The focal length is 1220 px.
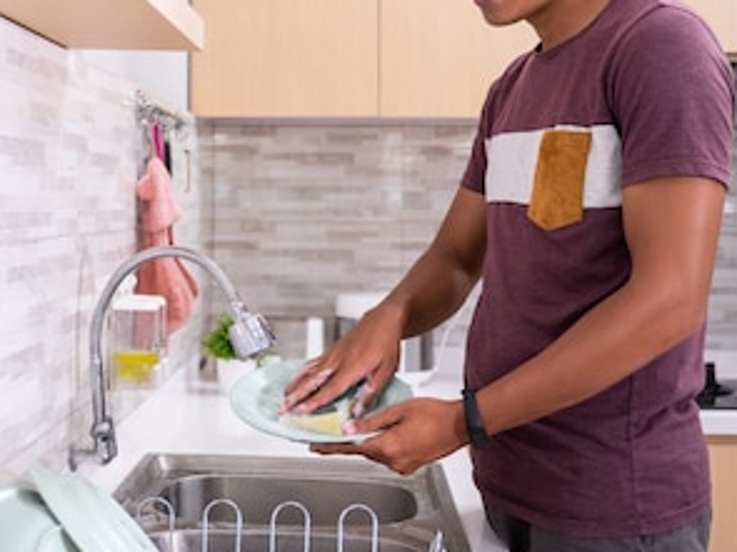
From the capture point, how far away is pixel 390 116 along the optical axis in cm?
283

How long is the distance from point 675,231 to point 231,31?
168cm

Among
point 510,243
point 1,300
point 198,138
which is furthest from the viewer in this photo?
point 198,138

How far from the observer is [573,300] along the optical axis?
4.86 ft

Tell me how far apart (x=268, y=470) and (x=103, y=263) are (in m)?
0.41

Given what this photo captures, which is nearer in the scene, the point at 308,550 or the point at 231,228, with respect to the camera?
the point at 308,550

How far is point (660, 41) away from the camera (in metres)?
1.39

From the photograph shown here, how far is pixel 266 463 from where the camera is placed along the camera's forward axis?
1.88m

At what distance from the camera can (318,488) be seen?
5.98 ft

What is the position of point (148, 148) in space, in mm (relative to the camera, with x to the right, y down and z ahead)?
(-406, -235, 2221)

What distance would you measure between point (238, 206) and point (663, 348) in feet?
6.34

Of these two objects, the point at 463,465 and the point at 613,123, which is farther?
the point at 463,465

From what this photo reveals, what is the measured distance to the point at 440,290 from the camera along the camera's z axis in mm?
1853

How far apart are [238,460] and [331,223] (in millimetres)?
1366

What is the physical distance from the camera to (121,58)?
6.77 ft

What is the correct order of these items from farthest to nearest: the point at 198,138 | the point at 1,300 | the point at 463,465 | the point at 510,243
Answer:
the point at 198,138 > the point at 463,465 > the point at 510,243 > the point at 1,300

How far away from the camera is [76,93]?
64.8 inches

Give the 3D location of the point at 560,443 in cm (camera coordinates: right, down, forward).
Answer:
(23, 20, 149)

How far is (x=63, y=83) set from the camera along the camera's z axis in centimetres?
157

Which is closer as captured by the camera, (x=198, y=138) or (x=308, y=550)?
(x=308, y=550)

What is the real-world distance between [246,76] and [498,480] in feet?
4.92

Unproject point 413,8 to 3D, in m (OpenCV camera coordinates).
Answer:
(0.10, -0.61, 2.81)

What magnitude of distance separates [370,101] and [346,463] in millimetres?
1158
